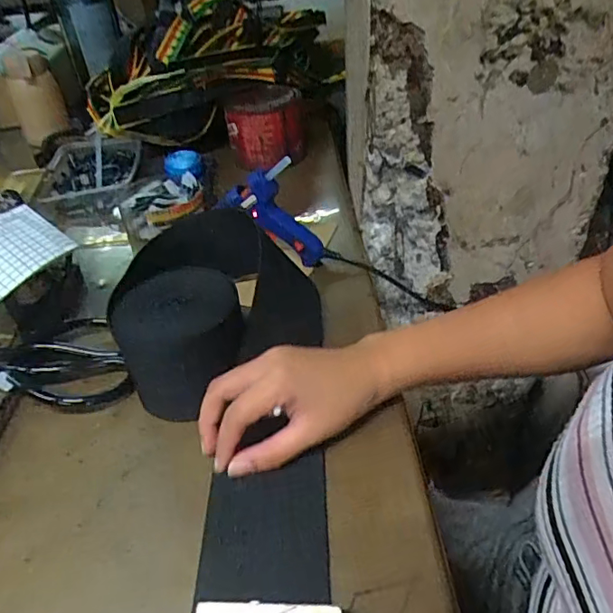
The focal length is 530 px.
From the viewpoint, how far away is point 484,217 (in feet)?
1.592

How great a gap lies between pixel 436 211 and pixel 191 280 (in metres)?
0.228

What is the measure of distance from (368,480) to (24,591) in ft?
0.713

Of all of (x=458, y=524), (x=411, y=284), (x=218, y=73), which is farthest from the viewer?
(x=218, y=73)

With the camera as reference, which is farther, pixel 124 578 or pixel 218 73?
pixel 218 73

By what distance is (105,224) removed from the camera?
681 millimetres

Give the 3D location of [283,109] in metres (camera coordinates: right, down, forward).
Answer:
(-0.031, -0.264, 0.713)

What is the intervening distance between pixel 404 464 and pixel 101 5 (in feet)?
4.289

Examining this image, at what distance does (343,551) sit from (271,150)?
1.914ft

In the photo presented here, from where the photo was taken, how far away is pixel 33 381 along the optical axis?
429 mm

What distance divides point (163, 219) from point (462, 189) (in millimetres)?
325

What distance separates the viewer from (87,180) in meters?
0.731

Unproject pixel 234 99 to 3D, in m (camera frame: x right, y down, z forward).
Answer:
(-0.099, -0.286, 0.732)

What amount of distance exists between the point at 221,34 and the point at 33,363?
60.1 centimetres

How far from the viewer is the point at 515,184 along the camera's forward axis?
46.6 cm

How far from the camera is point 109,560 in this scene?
1.067ft

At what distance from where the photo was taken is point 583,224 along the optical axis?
1.627 feet

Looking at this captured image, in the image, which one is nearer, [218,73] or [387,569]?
[387,569]

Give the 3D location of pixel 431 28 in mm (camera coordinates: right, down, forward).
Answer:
(91, -202, 385)

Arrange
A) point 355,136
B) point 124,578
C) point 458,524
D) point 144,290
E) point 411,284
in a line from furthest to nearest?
point 355,136 > point 411,284 > point 458,524 > point 144,290 > point 124,578

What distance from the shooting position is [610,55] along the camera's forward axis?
15.76 inches

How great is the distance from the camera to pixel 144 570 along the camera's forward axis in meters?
0.319

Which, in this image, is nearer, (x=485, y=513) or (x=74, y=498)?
(x=74, y=498)
